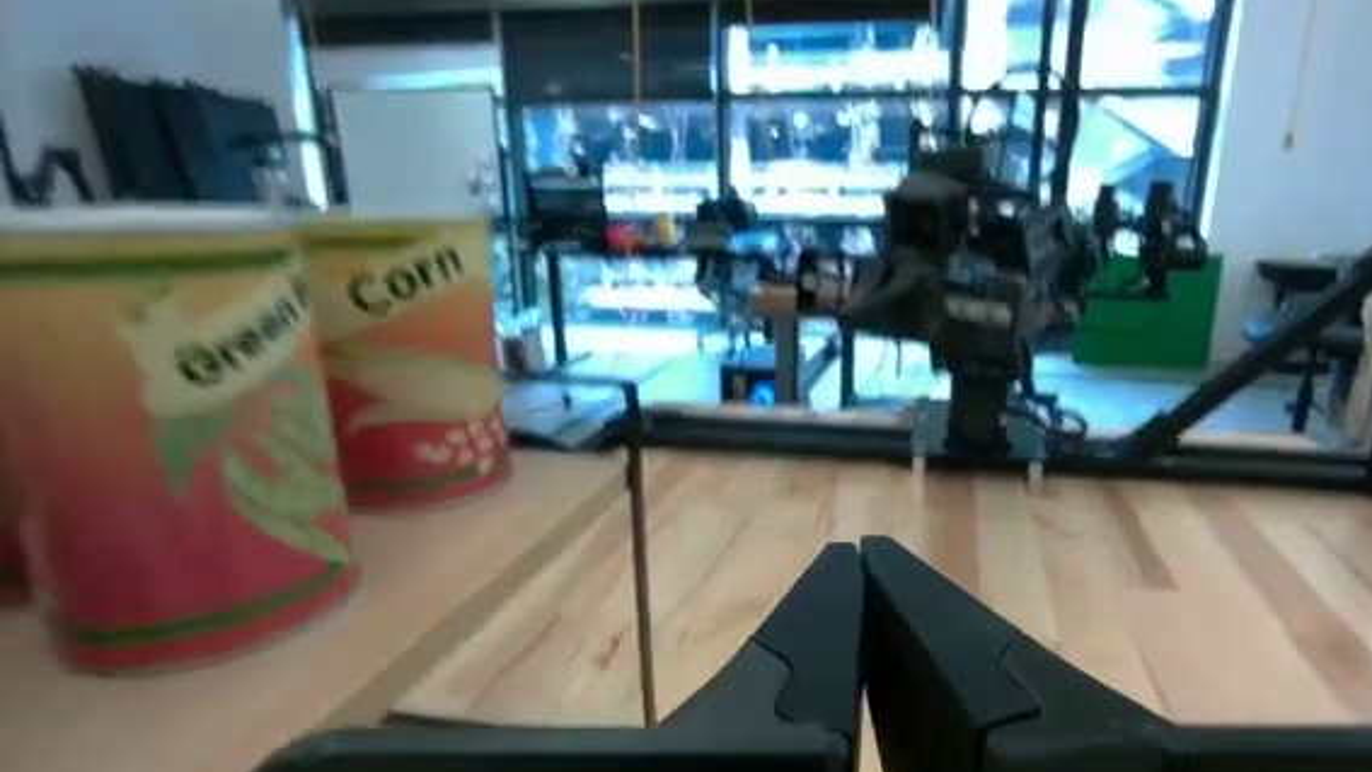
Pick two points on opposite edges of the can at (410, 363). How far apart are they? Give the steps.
True size ≈ 9.3 cm
Opposite edges: (394, 220), (426, 501)
Apparent size = √((426 − 394)² + (501 − 220)²) = 283 px
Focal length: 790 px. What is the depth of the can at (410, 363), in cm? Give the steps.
Depth = focal length × true size / apparent size = 790 × 9.3 / 283 = 26.0 cm
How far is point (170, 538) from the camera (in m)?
0.170
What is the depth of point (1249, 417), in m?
3.423
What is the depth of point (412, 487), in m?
0.266
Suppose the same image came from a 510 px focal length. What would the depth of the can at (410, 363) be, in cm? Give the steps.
Depth = focal length × true size / apparent size = 510 × 9.3 / 283 = 16.8 cm
